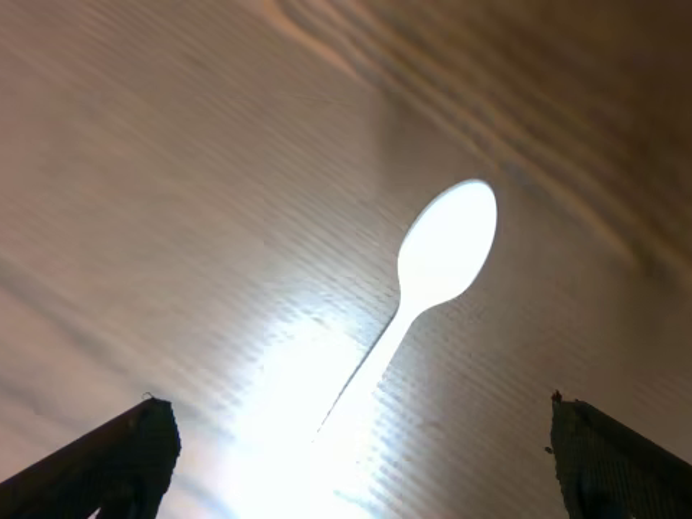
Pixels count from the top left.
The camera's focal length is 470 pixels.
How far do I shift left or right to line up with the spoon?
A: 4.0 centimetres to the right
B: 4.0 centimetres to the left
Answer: A
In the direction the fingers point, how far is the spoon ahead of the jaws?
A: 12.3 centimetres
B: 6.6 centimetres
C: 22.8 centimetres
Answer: A
